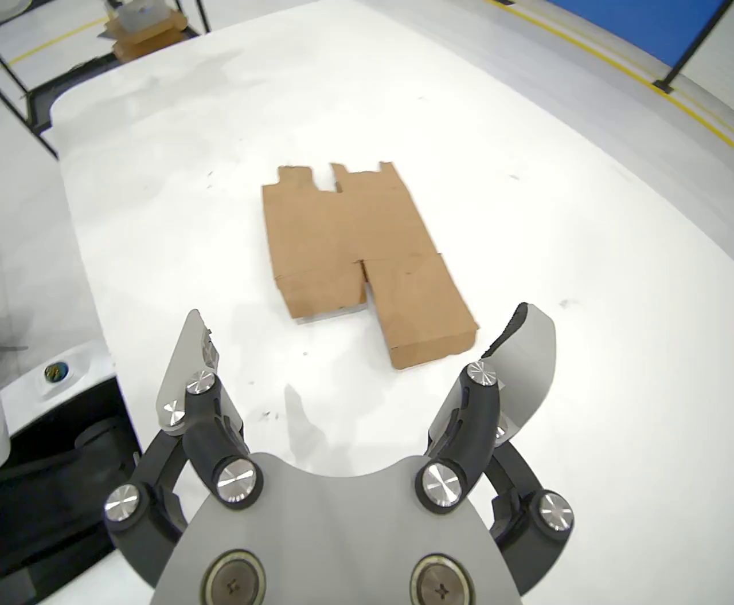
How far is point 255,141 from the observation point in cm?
35.9

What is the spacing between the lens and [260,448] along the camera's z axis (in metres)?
0.210

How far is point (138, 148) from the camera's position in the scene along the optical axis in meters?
0.354

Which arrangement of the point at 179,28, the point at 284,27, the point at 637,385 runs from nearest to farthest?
1. the point at 637,385
2. the point at 284,27
3. the point at 179,28

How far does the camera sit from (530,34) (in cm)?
195.9

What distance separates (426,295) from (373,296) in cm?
5.0

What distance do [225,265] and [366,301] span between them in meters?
0.147

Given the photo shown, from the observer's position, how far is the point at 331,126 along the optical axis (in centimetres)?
37.3

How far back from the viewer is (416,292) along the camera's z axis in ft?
0.797

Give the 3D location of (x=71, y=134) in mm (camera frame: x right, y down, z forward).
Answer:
(-415, -234, 371)

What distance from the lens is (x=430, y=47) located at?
47.0 centimetres

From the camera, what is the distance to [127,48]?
889 millimetres

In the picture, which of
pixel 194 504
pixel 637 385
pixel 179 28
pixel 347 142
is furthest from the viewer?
pixel 179 28

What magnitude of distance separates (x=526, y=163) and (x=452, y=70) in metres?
0.230

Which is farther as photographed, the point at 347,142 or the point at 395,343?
the point at 347,142

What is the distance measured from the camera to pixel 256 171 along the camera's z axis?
0.336m

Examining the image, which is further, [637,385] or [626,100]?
[626,100]

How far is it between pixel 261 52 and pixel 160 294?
464 millimetres

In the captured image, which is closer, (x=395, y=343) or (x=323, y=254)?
(x=395, y=343)

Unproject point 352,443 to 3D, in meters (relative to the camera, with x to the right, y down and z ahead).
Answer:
(-0.002, 0.117, 0.212)

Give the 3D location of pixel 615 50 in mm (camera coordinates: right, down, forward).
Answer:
(1964, -1828, 1780)

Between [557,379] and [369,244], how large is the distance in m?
0.206

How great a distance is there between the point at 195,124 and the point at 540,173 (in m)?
0.470
